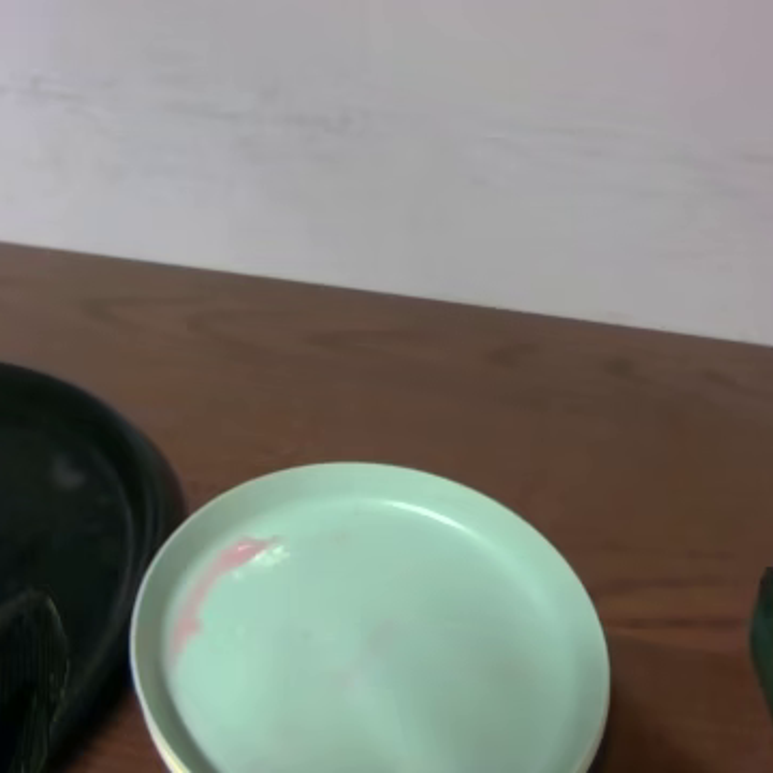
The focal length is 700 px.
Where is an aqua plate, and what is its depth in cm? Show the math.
Location: (366, 632)
Edges: (134, 618), (598, 618)
Span in pixels = 598 - 134 = 464 px
Real span ~ 18.8 cm
Distance from the camera = focal length * real span / span in pixels = 700 * 18.8 / 464 = 28.4 cm
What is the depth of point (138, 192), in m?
0.615
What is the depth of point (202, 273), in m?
0.639
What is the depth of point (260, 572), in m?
0.314
